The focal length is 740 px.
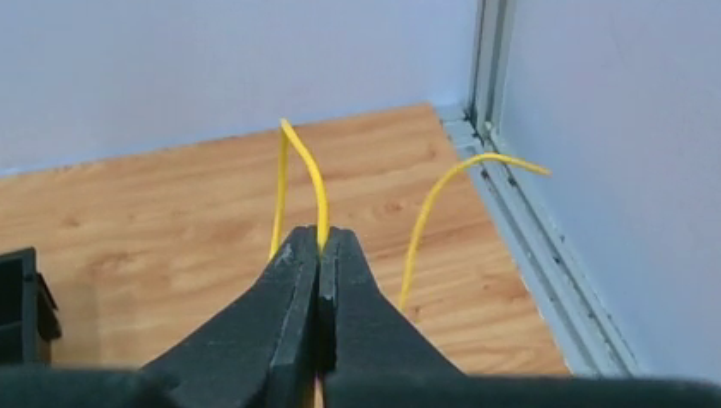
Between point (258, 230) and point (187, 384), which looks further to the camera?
point (258, 230)

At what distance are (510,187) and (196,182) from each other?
32.6 cm

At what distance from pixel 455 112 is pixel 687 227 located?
362mm

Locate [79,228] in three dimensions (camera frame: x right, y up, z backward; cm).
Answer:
(-27.3, -2.3, -71.7)

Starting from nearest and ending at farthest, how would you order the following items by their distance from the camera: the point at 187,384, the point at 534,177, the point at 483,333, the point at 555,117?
the point at 187,384
the point at 483,333
the point at 555,117
the point at 534,177

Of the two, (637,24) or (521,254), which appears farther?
(521,254)

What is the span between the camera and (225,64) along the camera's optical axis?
0.747 meters

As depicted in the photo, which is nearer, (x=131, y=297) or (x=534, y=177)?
(x=131, y=297)

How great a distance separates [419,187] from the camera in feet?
2.456

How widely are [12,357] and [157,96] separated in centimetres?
28.6

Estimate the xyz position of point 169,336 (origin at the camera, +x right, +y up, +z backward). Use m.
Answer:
(-0.162, -0.111, -0.631)

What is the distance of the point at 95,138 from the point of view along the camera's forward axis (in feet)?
2.527

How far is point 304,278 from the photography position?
11.2cm

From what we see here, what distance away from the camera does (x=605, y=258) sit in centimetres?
67.2

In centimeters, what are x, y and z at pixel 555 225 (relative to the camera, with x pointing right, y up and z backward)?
(19.7, -2.1, -75.2)

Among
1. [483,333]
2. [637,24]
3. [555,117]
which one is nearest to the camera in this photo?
[637,24]

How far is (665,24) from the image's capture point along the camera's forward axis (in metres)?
0.514

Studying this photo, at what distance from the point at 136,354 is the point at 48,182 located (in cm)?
24.0

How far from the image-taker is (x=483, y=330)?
2.068 feet

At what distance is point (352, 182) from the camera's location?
75.5 cm

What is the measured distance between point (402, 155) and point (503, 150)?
126mm

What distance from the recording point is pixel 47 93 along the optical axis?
2.355 feet

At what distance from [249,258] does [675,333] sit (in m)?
0.370
